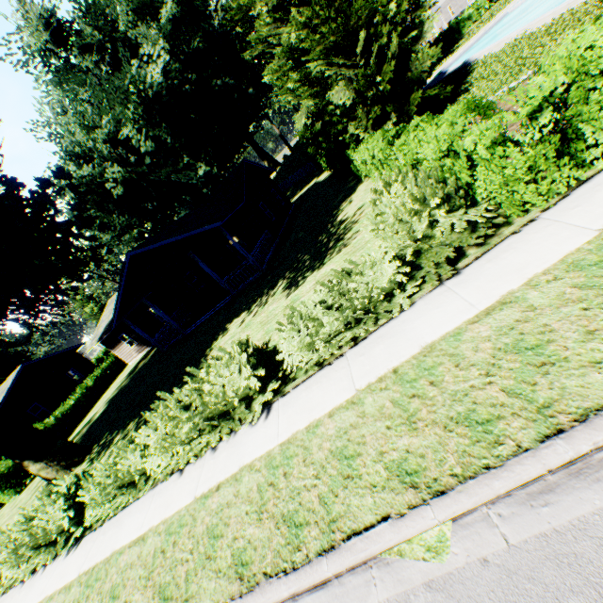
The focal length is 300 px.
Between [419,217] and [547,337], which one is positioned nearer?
[547,337]

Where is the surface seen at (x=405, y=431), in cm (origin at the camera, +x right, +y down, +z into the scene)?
(132, 166, 383)

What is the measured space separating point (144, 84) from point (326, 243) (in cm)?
1976

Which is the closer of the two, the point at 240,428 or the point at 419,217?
the point at 419,217

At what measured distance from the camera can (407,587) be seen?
281cm

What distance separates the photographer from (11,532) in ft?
28.4

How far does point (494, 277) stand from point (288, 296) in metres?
7.42

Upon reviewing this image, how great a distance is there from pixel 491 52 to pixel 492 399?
23062 mm

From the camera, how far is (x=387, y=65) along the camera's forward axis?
1226 cm

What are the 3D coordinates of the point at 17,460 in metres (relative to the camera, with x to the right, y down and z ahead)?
(-13.09, 7.32, 13.90)

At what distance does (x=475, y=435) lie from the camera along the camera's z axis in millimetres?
3234

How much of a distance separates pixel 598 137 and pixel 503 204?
55.2 inches

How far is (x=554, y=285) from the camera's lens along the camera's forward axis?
387cm

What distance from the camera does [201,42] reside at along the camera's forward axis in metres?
26.2

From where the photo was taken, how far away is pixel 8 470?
20.4 metres

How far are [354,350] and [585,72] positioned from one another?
5.33 meters

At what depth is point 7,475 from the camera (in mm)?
20234

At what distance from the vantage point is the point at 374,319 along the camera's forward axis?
6.08m

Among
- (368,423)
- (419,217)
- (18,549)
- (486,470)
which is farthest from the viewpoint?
(18,549)

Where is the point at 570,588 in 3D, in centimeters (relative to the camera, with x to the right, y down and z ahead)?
(194, 207, 218)

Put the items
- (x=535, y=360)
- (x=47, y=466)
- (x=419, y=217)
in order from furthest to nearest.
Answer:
(x=47, y=466) > (x=419, y=217) > (x=535, y=360)

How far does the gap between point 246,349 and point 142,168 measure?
27.8m

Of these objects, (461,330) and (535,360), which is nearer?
(535,360)
